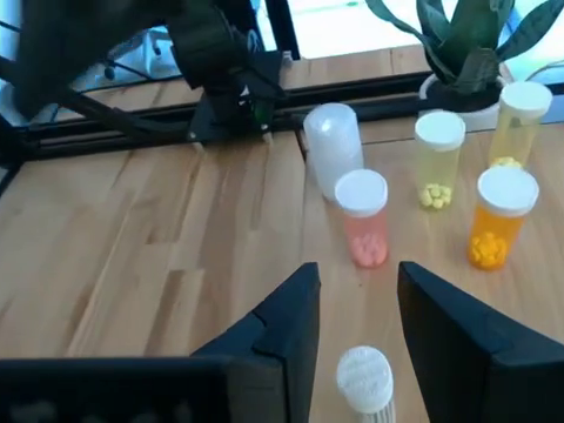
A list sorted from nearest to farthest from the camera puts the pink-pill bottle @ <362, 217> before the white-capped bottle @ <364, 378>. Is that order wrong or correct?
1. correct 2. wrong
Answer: 2
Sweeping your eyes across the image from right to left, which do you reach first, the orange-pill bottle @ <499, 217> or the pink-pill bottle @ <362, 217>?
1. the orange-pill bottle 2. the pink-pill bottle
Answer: 1
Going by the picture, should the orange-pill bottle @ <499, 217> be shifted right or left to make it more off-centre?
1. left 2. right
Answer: 2
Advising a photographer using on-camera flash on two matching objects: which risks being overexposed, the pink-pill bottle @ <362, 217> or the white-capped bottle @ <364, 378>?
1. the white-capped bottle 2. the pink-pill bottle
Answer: 1
